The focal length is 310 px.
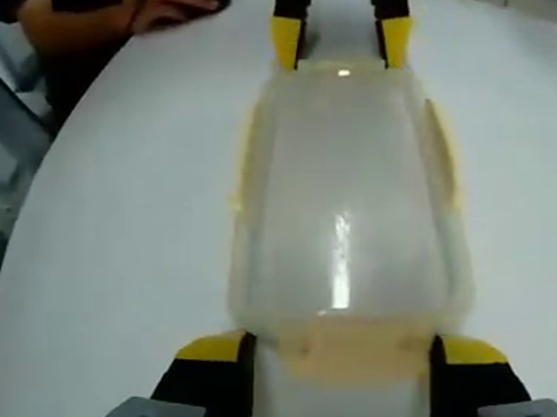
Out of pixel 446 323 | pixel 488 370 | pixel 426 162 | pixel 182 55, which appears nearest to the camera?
pixel 488 370

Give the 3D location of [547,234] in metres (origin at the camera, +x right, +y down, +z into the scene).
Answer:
(0.149, 0.016, 0.122)

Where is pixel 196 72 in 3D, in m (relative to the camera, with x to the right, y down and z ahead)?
(-0.075, -0.115, 0.241)

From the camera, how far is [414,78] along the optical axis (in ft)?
0.647

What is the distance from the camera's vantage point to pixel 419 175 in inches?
6.07

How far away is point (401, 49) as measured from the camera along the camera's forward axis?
17.4 cm

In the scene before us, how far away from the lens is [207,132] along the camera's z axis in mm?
198

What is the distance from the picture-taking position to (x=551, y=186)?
5.32 inches

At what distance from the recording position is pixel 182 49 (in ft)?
0.892

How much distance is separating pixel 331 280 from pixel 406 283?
3.4cm

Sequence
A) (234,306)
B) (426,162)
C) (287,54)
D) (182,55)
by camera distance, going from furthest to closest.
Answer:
1. (182,55)
2. (287,54)
3. (426,162)
4. (234,306)

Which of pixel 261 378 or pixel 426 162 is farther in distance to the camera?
pixel 426 162

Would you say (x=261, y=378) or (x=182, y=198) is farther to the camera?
(x=182, y=198)

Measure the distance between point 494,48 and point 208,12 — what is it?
326 mm

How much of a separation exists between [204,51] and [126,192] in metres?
0.160

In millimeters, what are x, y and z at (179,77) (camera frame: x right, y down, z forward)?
(-91, -112, 242)

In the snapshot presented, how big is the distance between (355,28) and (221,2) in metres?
0.178

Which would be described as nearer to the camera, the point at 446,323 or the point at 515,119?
the point at 446,323

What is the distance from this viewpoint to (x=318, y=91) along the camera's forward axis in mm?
202

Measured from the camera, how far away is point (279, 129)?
0.189 meters

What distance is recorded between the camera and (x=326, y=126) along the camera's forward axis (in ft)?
0.603

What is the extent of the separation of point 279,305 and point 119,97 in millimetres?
240

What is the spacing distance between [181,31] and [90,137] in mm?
169
